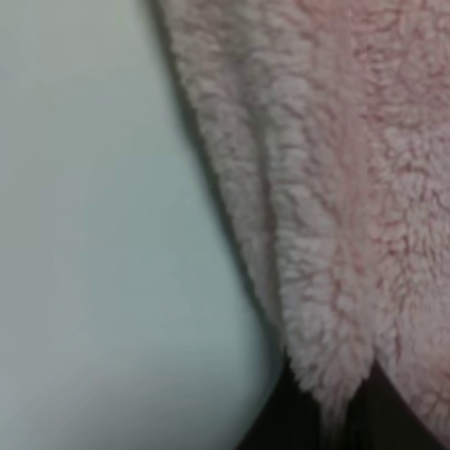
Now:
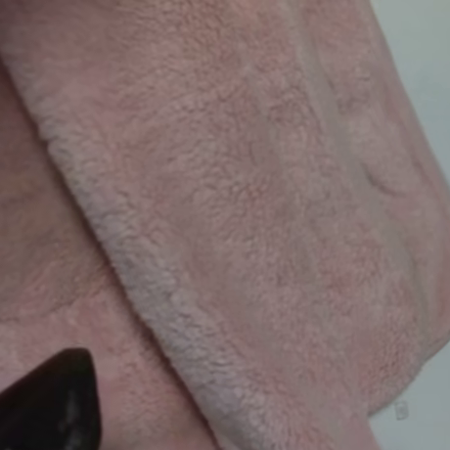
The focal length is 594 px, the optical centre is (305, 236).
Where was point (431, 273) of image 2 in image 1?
out of view
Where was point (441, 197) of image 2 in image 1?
out of view
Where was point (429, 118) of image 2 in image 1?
out of view
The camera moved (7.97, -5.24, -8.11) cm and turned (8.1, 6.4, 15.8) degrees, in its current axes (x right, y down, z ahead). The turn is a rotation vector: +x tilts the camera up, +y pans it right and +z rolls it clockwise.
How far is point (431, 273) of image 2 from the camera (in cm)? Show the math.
Same point in image 1: out of view, so can't triangulate
Depth by eye: about 24.2 cm
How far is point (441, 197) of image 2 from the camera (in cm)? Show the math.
Same point in image 1: out of view, so can't triangulate
Depth by eye: about 24.6 cm
